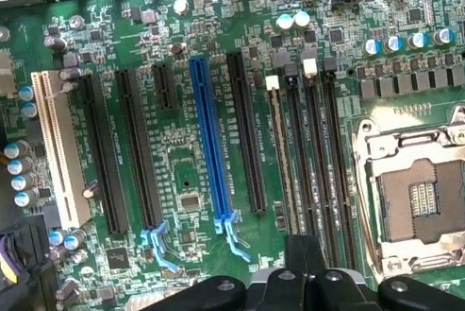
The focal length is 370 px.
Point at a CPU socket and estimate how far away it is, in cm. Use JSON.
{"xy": [423, 196], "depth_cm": 21.9}
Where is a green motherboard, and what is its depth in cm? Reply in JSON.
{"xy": [131, 33], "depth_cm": 20.8}
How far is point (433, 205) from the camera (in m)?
0.22
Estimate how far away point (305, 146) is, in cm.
21.2
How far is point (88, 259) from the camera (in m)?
0.22
